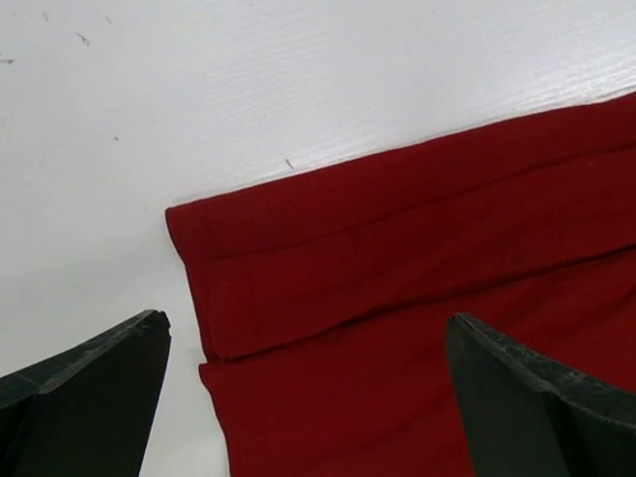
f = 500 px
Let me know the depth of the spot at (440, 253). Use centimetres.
28.2 cm
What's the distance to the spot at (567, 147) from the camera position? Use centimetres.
26.8 cm
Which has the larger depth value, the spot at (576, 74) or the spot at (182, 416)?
the spot at (182, 416)
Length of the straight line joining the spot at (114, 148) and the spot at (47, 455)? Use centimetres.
25.2 cm
